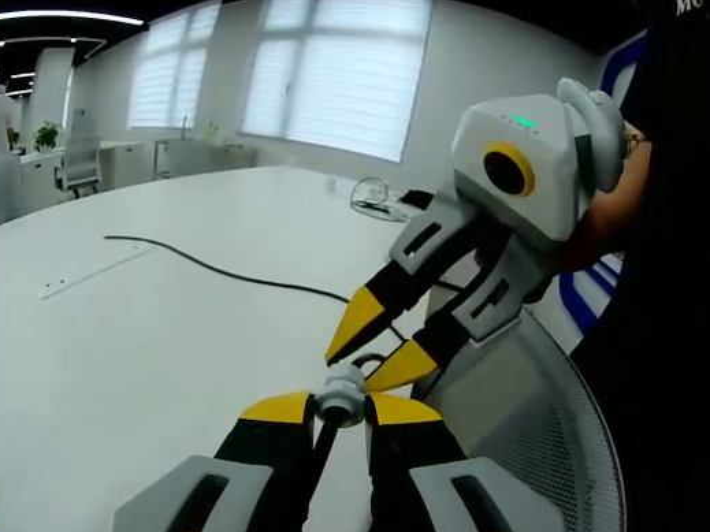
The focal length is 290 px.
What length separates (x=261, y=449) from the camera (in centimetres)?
6.8

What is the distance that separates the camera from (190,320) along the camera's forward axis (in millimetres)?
371

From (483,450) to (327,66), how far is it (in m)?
2.910

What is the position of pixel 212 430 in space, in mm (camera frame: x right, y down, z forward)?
(-142, 168, 234)

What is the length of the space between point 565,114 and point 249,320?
0.435 metres

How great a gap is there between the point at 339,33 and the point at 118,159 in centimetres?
285.4

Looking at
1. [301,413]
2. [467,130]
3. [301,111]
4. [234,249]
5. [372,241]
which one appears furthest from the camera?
[301,111]

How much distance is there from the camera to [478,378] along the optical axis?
12.14 inches

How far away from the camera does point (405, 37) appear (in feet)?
6.405

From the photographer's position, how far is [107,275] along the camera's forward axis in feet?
1.278

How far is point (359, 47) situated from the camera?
2.101m

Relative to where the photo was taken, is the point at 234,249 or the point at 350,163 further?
the point at 350,163

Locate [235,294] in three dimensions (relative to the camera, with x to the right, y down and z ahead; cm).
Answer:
(-20.2, 4.9, 46.1)

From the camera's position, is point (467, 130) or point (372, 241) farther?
point (372, 241)

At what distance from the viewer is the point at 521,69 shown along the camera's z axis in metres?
1.710

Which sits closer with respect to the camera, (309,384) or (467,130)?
(467,130)

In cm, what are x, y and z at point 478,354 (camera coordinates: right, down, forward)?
(15.6, 11.1, 32.9)

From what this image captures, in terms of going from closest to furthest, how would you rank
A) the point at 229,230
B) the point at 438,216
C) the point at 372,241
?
the point at 438,216 → the point at 229,230 → the point at 372,241

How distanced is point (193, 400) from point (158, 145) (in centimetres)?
354.3

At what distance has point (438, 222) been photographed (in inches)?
6.56

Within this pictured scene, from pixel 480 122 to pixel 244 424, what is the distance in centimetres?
15.1

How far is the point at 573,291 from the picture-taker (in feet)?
5.300
